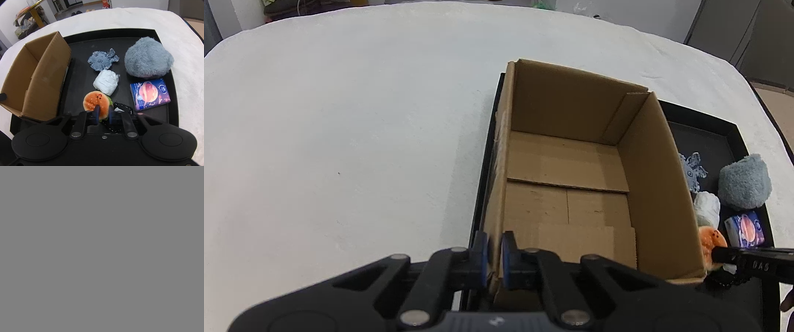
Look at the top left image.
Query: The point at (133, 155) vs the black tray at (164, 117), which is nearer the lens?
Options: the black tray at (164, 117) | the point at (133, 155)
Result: the point at (133, 155)
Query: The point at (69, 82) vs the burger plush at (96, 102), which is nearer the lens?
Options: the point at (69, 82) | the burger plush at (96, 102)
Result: the burger plush at (96, 102)
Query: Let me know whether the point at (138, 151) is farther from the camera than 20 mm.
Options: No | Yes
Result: Yes
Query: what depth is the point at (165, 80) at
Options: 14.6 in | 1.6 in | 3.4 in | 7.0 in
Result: 7.0 in
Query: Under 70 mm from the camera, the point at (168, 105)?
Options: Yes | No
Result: No
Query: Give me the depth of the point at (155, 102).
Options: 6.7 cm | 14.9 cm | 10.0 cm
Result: 14.9 cm
